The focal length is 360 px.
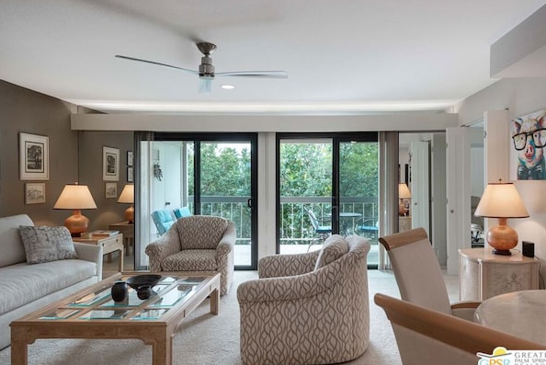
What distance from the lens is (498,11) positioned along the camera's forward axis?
2.34 m

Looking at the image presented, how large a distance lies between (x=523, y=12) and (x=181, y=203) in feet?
14.5

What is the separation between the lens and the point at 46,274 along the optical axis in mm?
3163

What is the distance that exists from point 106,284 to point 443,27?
3.32 m

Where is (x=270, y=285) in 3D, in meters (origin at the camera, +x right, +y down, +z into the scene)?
(-0.02, 0.69, 2.43)

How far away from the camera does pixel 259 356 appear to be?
7.99ft

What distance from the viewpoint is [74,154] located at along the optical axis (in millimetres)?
5059

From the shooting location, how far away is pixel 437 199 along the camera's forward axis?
5.58 meters

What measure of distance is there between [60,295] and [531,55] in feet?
13.8

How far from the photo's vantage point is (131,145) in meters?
6.01

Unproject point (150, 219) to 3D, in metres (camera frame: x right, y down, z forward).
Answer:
(-1.78, 0.53, 5.21)

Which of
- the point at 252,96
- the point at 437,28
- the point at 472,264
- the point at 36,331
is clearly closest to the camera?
the point at 36,331

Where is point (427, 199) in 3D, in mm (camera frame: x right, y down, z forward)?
(2423, 274, 5706)

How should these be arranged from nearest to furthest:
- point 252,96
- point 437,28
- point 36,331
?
point 36,331
point 437,28
point 252,96

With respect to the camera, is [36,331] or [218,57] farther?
[218,57]

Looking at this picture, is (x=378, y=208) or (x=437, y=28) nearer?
(x=437, y=28)

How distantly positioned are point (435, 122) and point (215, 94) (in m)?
2.99

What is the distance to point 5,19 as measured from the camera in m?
2.41

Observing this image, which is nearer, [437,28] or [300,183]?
[437,28]

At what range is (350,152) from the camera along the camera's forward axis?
17.5ft

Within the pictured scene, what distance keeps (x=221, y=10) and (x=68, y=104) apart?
3632mm

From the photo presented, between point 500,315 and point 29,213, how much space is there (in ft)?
15.4

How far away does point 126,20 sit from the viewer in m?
2.45
